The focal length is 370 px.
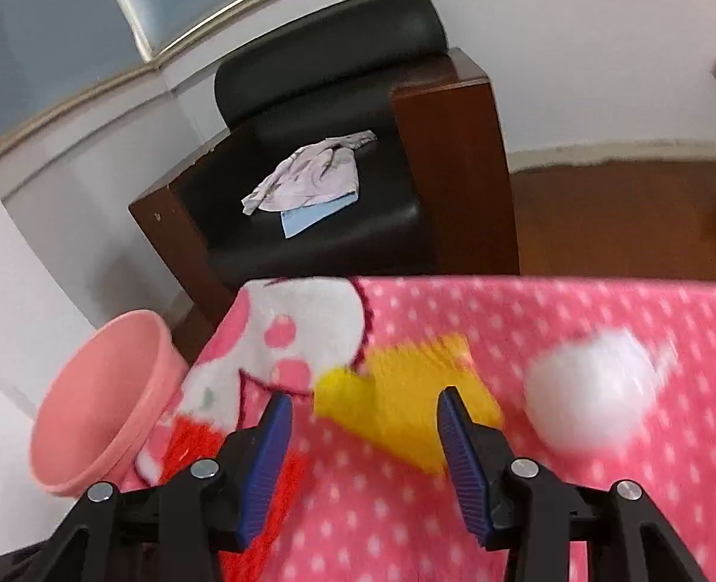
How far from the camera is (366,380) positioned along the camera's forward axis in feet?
0.652

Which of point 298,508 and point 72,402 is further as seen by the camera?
point 72,402

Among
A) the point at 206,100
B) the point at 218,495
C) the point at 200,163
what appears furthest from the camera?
the point at 206,100

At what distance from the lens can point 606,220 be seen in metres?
0.968

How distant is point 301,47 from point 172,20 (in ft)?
2.320

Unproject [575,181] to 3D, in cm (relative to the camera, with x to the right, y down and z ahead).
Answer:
(80.2, -41.1, 115.8)

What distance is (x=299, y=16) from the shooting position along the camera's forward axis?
1041 mm

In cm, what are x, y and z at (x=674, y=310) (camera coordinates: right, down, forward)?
(19.0, 1.0, 16.2)

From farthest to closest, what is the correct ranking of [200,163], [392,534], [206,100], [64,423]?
[206,100], [200,163], [64,423], [392,534]

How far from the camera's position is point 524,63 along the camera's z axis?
103.4 cm

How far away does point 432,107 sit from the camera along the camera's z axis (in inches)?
22.29

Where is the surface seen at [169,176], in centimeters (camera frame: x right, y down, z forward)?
(-49.6, -30.3, 85.4)

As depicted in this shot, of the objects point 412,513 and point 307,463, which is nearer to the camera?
point 412,513

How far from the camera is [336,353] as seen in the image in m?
0.255

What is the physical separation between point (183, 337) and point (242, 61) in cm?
103.1

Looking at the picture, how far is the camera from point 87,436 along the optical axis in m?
0.339

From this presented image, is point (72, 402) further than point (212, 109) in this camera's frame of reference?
No

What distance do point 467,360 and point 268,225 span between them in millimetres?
721

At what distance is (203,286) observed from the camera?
3.228 feet

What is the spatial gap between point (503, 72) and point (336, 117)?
63.5 centimetres

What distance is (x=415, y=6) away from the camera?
2.874 ft

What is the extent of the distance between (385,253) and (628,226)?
2.671 feet

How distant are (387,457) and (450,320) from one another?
0.096m
